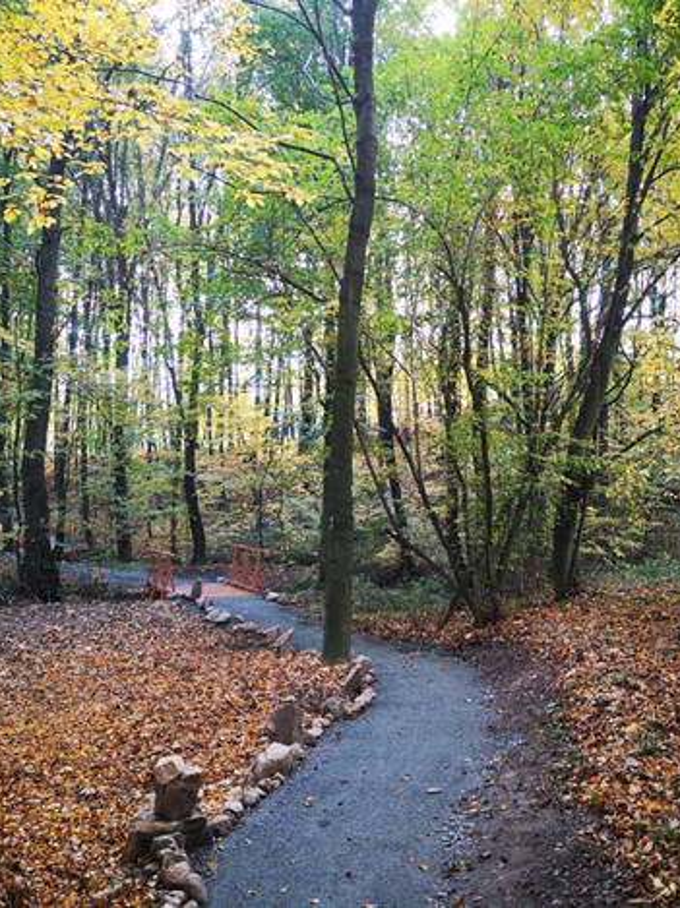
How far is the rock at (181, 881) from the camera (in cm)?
423.0
